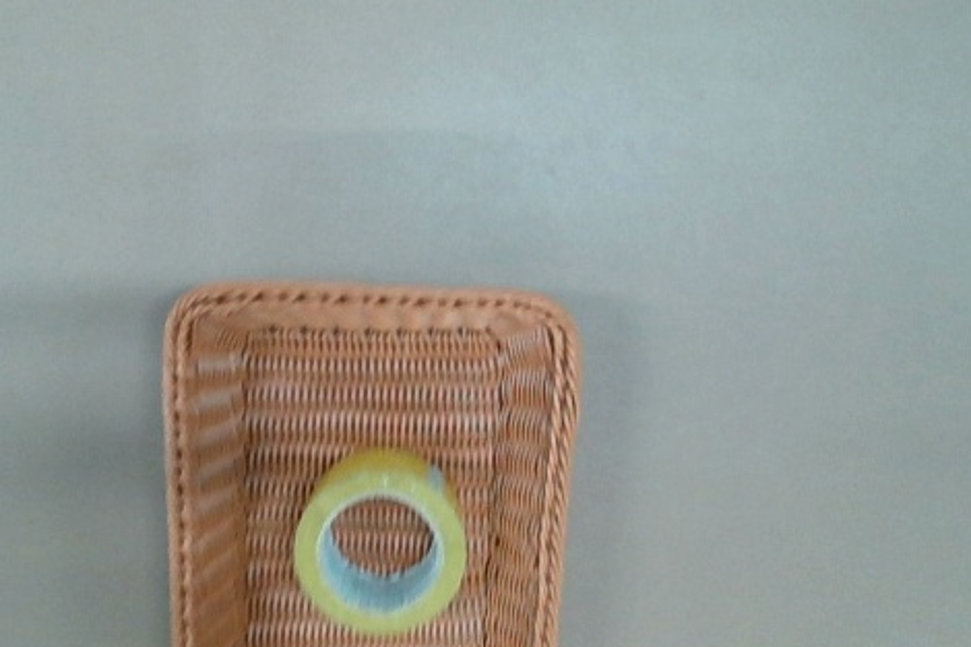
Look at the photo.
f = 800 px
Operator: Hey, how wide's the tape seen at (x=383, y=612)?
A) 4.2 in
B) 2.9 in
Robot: A) 4.2 in
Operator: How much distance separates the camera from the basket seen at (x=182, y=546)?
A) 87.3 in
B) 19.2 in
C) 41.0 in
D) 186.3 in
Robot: B) 19.2 in
